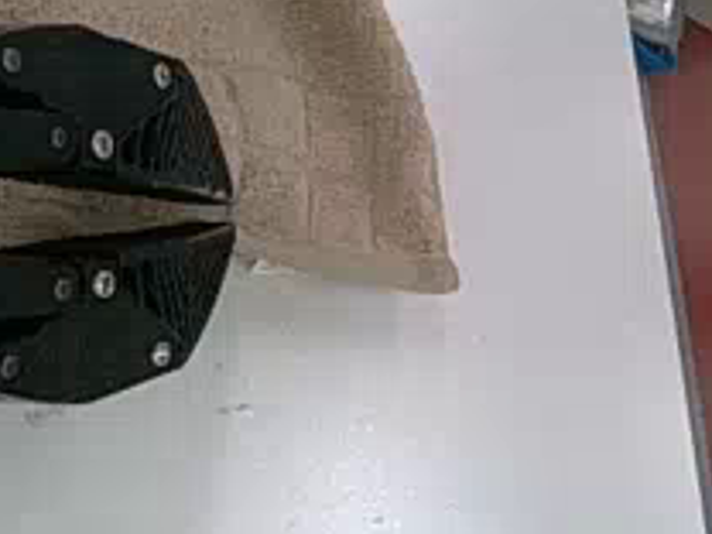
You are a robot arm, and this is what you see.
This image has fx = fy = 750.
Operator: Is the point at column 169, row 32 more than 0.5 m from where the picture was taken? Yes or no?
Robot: no
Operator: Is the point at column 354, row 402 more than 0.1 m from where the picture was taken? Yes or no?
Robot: yes
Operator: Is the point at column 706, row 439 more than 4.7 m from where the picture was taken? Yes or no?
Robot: no
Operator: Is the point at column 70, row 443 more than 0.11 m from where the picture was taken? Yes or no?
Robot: yes
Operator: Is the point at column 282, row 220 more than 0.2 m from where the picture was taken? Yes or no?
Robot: yes
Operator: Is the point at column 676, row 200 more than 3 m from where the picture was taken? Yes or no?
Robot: no
